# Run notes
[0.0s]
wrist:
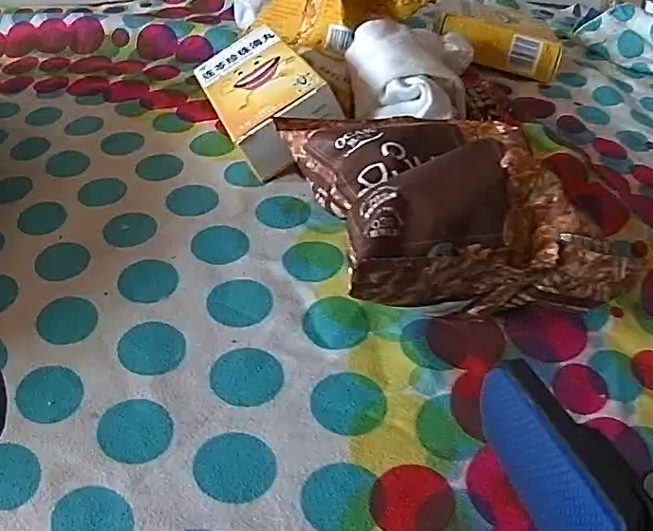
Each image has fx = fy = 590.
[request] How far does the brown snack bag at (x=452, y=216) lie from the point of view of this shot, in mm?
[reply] 175 millimeters
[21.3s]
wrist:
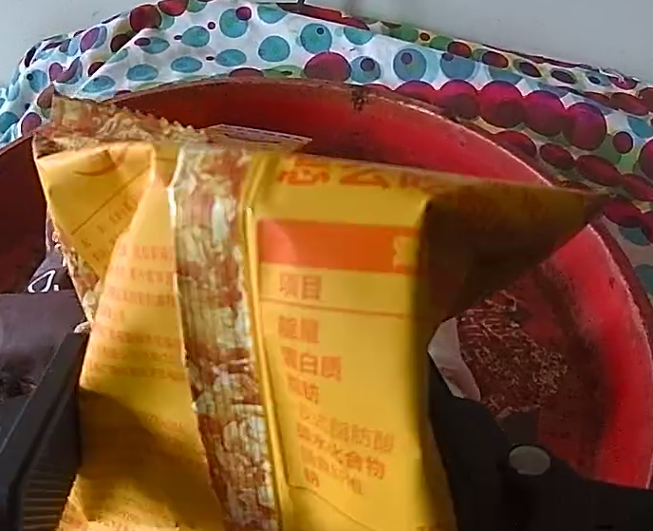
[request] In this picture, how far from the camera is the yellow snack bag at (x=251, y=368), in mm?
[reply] 82 millimeters
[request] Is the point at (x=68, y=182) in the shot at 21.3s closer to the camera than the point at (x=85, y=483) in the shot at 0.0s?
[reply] yes
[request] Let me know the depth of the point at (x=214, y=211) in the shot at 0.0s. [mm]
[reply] 261 millimeters
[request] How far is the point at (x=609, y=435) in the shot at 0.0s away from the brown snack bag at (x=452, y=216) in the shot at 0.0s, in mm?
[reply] 96 millimeters
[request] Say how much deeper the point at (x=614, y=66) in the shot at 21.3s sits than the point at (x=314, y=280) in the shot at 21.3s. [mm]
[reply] 379 millimeters
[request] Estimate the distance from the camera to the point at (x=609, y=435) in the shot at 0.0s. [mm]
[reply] 179 millimeters
